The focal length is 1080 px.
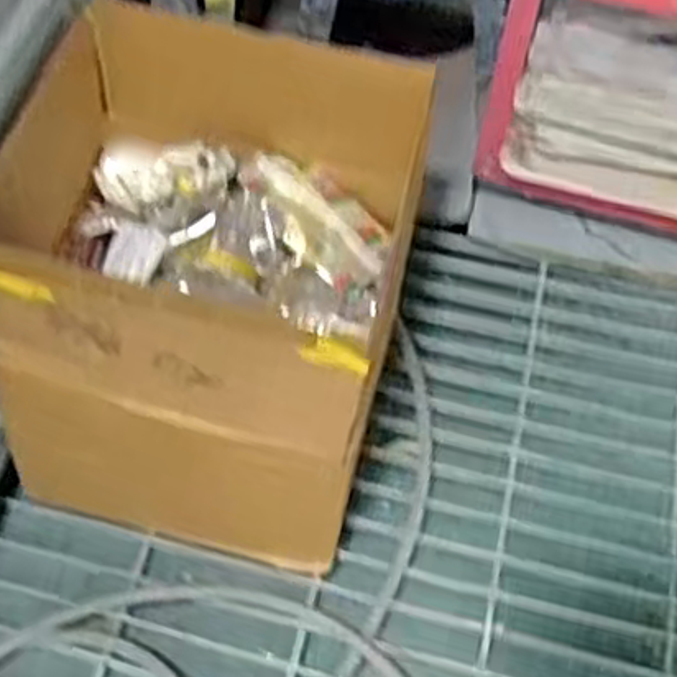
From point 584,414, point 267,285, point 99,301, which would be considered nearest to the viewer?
point 99,301

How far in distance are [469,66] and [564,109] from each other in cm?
28.1

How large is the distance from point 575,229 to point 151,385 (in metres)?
0.704

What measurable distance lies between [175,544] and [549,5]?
699 mm

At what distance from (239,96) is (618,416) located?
599mm

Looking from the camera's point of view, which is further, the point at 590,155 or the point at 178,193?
the point at 590,155

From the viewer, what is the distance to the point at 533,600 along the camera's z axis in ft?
3.822

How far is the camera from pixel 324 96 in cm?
105.6

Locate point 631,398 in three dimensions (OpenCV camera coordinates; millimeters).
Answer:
(352, 71, 1324)

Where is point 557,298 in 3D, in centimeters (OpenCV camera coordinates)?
(28.1, -5.2, 139.6)

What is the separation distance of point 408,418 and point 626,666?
0.354 m

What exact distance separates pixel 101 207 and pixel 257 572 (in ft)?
1.367

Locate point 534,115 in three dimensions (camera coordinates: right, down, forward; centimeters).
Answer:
(22.1, -25.1, 121.2)

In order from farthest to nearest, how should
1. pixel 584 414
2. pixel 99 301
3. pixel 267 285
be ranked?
pixel 584 414, pixel 267 285, pixel 99 301

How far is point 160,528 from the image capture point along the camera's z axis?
1.141 metres

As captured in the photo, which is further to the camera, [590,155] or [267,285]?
[590,155]

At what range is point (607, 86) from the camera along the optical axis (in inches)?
46.04

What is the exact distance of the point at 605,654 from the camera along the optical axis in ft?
3.738

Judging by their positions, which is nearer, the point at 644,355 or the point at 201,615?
the point at 201,615

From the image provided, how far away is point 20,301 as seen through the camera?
88.1 cm

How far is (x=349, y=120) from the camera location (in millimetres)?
1077

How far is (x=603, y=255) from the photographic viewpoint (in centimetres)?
141.0

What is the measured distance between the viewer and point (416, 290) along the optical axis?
1389 mm
